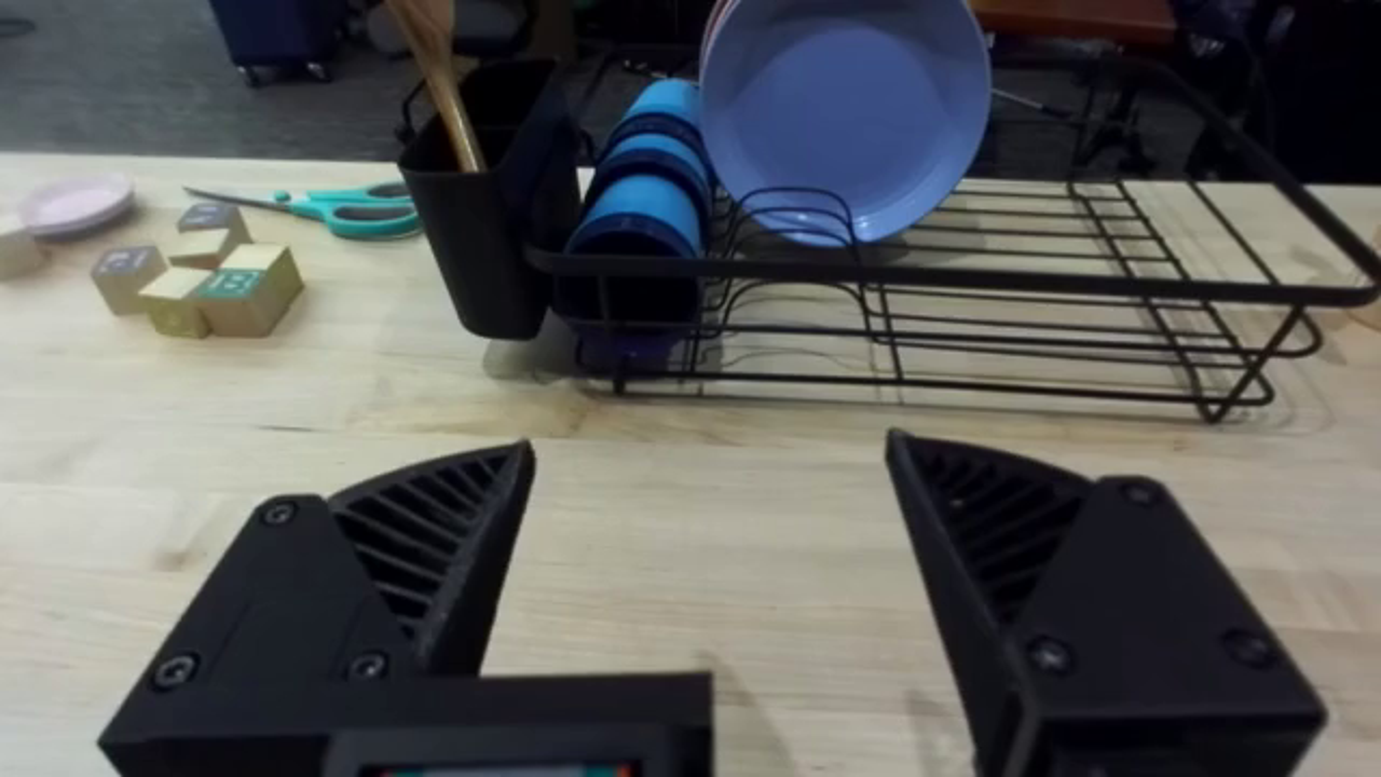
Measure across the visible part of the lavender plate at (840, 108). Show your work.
True size ≈ 17.8 cm
Edges: (693, 124), (985, 124)
Size in pixels = 985 − 693 = 292 px
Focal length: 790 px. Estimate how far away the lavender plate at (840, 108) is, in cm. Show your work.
Distance from the camera = focal length × true size / size in pixels = 790 × 17.8 / 292 = 48.2 cm
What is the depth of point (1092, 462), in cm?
38.8
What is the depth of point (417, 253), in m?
0.545
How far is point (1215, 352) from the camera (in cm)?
45.1
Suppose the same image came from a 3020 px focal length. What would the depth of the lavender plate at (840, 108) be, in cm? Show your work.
Distance from the camera = focal length × true size / size in pixels = 3020 × 17.8 / 292 = 184.1 cm
